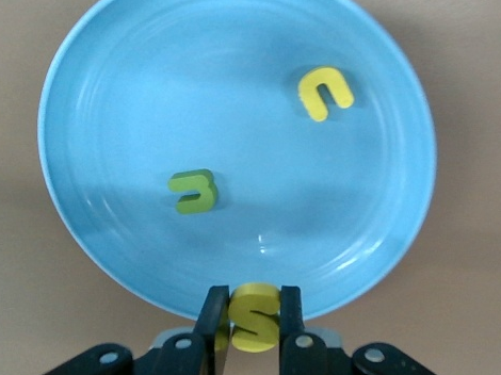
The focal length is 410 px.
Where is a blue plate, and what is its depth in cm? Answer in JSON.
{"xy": [177, 74], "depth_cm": 21.0}
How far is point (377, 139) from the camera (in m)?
0.212
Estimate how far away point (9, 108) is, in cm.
22.4
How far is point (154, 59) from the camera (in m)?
0.205
